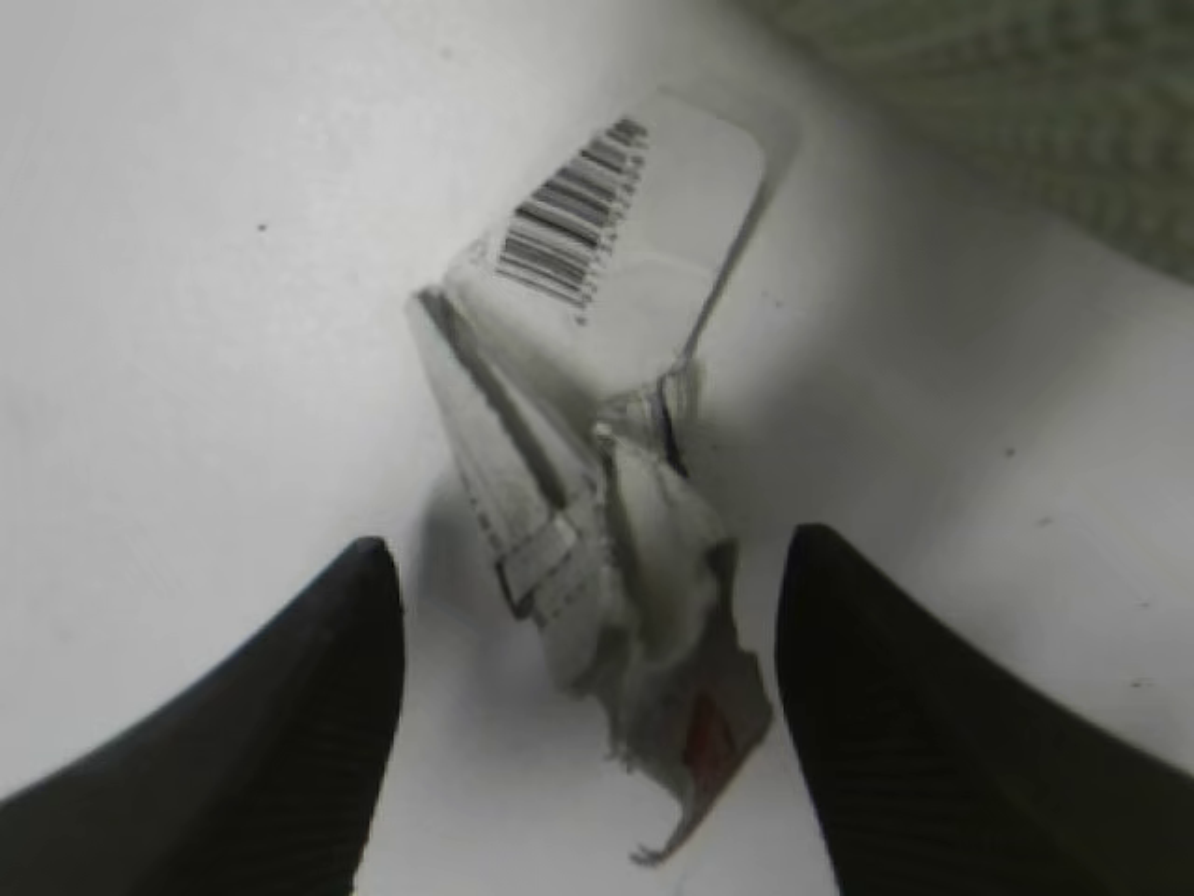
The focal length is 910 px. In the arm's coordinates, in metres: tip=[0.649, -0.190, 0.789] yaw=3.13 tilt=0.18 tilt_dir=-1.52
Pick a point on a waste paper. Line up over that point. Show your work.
Waste paper: at (599, 504)
Going straight down, the gripper lands at: (593, 606)
Offset right in the picture ≈ 0.001 m
Offset up in the picture ≈ 0.016 m
Picture right, in the arm's axes = (cos(yaw), sin(yaw)) = (cos(3.13), sin(3.13)) = (-1.000, 0.012)
Picture up, in the arm's axes = (-sin(yaw), cos(yaw)) = (-0.012, -1.000)
Move = offset right · picture right + offset up · picture up = 0.001 · (-1.000, 0.012) + 0.016 · (-0.012, -1.000) = (-0.001, -0.016) m
New position = tip + move = (0.649, -0.190) + (-0.001, -0.016) = (0.648, -0.206) m
Distance to move = √((-0.001)² + (-0.016)²) = 0.016 m
Lined up already (within 0.02 m)? 0.016 < 0.02, so yes
